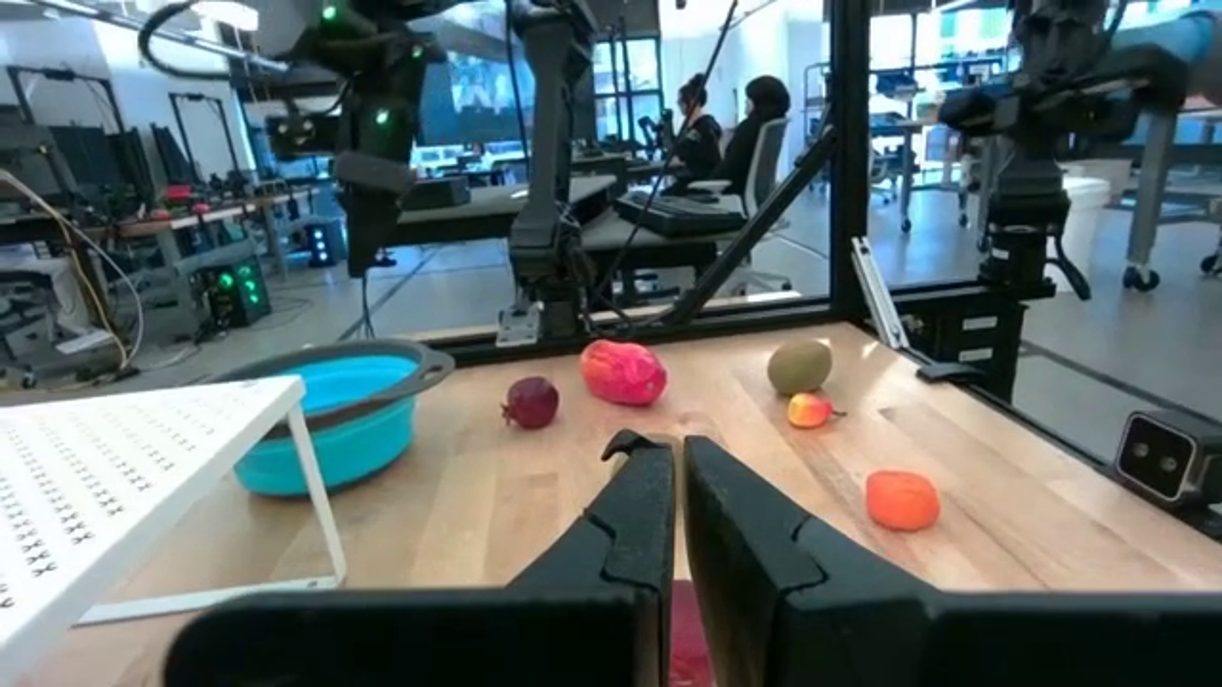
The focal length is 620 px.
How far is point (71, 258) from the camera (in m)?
3.732
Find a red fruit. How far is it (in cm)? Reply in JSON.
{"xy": [531, 401], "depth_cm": 56.1}
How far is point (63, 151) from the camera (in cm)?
384.7
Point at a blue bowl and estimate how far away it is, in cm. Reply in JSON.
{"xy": [367, 403], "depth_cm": 44.6}
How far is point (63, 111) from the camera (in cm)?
413.2
